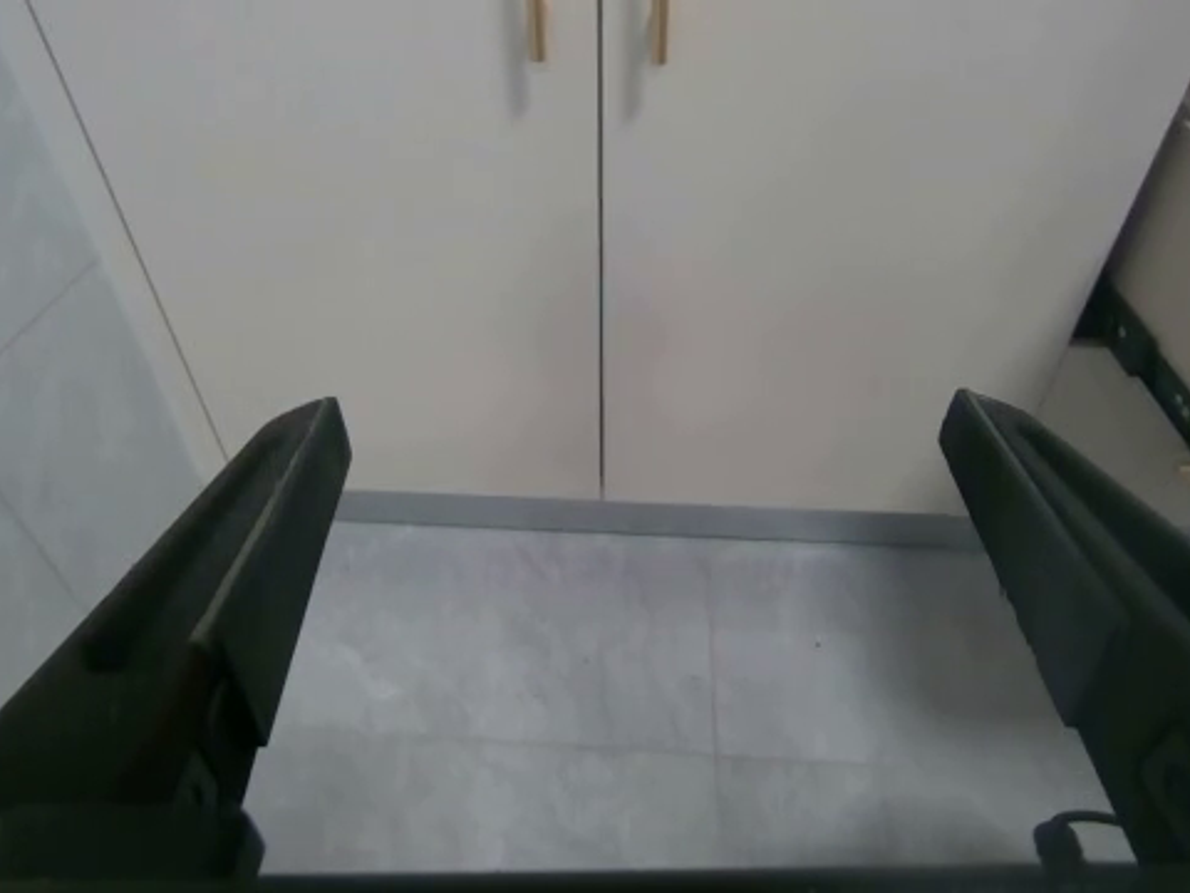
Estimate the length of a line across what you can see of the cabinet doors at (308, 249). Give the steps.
Actual size ≈ 41.1 cm
Endpoints: (137, 249), (598, 249)
Size in the image = 598 - 137 = 461 px
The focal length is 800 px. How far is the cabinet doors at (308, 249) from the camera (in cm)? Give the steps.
Distance from the camera = focal length * actual size / size in the image = 800 * 41.1 / 461 = 71.3 cm
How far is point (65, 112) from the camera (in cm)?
62.2
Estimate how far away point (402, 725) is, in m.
0.814
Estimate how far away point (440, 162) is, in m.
0.628
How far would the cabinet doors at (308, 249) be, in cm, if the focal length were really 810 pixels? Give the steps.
Distance from the camera = focal length * actual size / size in the image = 810 * 41.1 / 461 = 72.2 cm
